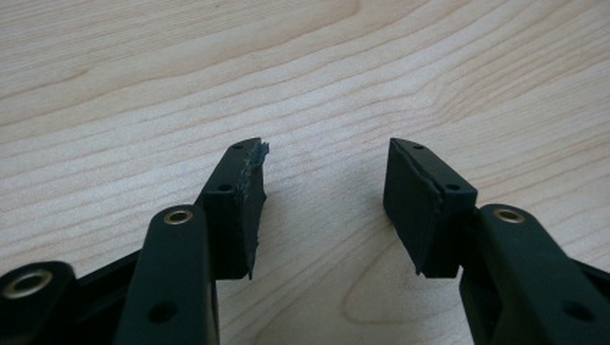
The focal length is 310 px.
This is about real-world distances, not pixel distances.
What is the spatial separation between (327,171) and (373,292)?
0.043 m

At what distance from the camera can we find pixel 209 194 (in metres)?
0.072

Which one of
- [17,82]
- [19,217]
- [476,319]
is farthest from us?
[17,82]

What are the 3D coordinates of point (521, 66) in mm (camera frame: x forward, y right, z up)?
(138, 97, 47)

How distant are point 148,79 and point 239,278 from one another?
9.7cm

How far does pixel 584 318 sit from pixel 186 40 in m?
0.158

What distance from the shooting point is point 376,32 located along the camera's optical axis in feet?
0.480

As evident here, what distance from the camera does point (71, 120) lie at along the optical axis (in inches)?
4.75

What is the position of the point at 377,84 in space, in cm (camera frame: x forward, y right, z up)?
(13.2, 3.1, 3.8)

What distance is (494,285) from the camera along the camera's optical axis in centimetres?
6.4

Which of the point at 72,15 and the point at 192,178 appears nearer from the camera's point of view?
the point at 192,178

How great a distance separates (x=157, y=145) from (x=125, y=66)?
4.5 cm

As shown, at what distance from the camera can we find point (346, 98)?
0.128 m

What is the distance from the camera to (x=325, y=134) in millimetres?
120

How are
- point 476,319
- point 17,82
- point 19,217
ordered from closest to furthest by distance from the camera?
point 476,319
point 19,217
point 17,82

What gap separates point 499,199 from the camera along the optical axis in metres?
0.109

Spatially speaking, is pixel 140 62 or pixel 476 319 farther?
pixel 140 62

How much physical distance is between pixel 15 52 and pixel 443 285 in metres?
0.195

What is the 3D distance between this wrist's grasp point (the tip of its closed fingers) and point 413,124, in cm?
4.4

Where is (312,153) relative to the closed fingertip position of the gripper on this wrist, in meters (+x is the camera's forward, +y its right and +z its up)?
(0.009, -0.002, 0.003)

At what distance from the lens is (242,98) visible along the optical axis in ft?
0.417

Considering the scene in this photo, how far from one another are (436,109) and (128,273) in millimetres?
119

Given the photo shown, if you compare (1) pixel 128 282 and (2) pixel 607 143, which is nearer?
(1) pixel 128 282

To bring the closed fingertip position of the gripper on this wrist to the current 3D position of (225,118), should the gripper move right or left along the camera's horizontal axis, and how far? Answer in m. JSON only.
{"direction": "left", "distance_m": 0.036}

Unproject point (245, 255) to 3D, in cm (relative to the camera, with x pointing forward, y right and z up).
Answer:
(7.7, -1.5, -2.0)

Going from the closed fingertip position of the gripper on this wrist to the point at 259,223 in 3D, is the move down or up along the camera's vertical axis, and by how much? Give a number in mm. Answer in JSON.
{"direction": "down", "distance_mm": 22}

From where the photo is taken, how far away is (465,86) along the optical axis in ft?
0.433
